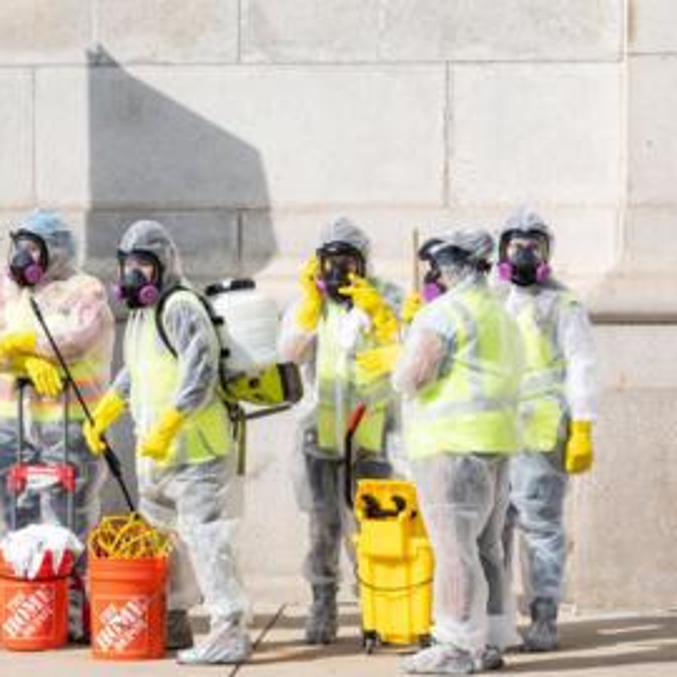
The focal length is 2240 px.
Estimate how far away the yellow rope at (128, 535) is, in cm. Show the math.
Endpoints: (87, 543), (171, 543)
True size ≈ 37.3 cm
Size in pixels = 171 − 87 = 84 px
Depth = focal length × true size ÷ size in pixels = 2240 × 37.3 ÷ 84 = 994.7 cm
